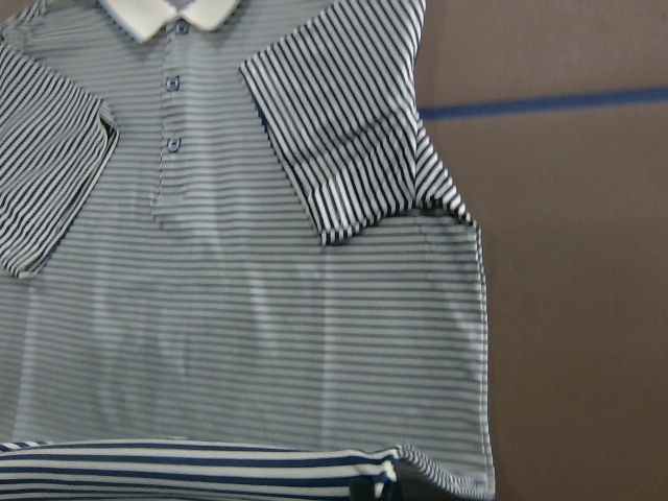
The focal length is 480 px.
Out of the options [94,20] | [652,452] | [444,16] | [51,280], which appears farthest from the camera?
[94,20]

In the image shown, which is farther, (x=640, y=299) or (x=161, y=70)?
(x=161, y=70)

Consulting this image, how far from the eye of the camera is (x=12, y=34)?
49.8 centimetres

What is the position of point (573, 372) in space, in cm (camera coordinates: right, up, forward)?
(14.9, -7.7, 30.1)

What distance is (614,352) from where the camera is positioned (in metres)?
0.30

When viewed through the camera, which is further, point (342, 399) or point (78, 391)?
point (78, 391)

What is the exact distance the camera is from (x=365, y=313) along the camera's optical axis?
34.8 centimetres

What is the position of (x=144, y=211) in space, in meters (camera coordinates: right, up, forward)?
(-0.164, 0.032, 0.416)

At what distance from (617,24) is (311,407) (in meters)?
0.34

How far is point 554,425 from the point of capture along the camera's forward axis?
11.75 inches

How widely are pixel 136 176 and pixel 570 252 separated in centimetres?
35.8

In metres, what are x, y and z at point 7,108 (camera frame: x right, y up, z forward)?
(-0.323, 0.139, 0.474)

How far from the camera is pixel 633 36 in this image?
323 millimetres

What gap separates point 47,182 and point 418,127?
1.132 ft

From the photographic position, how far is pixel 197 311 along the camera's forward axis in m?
0.38

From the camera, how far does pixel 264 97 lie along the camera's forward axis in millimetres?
397

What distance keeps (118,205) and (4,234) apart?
0.11m

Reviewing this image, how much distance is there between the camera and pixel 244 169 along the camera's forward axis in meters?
0.40

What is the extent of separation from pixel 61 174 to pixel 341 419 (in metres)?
0.34

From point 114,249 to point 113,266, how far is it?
15 millimetres

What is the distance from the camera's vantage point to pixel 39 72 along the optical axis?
1.560ft

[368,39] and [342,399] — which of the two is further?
[368,39]

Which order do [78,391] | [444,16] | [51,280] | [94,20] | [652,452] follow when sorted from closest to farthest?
[652,452], [444,16], [78,391], [51,280], [94,20]
